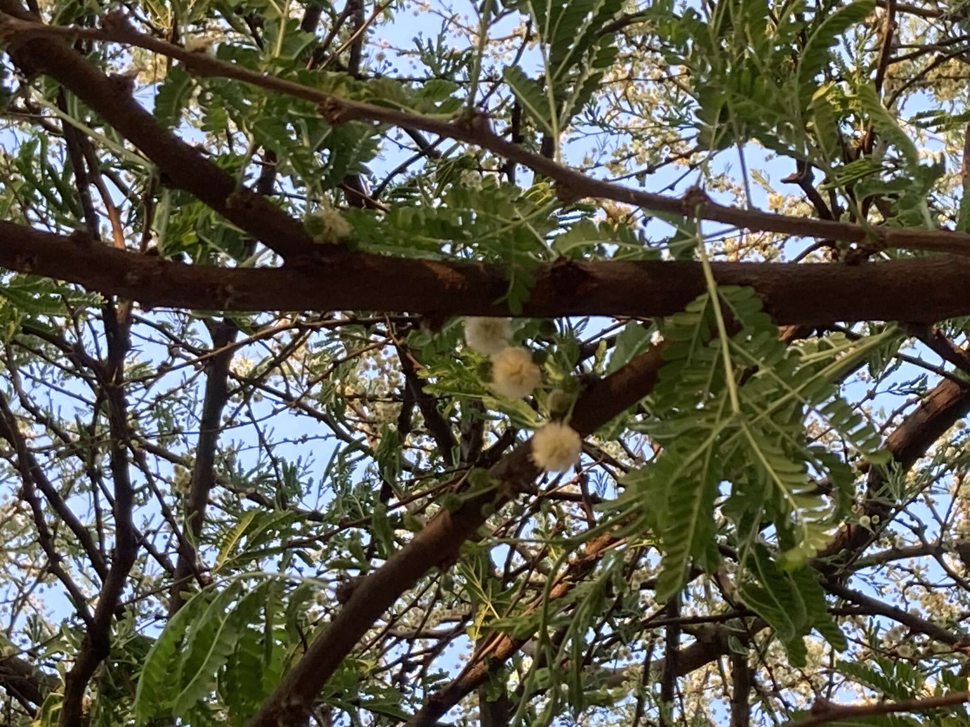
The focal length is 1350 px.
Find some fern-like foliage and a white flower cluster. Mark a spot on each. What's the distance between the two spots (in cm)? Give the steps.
Fern-like foliage: at (748, 456), depth ≈ 36.9 cm
White flower cluster: at (521, 385), depth ≈ 41.3 cm
Offset across the image ≈ 6.4 cm
Depth offset = 41.3 - 36.9 = 4.4 cm
Straight-line distance = sqrt(offset across the image^2 + depth offset^2) = sqrt(6.4^2 + 4.4^2) = 7.8 cm
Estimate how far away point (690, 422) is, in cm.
36.6
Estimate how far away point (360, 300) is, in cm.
41.1
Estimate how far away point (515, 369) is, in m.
0.414
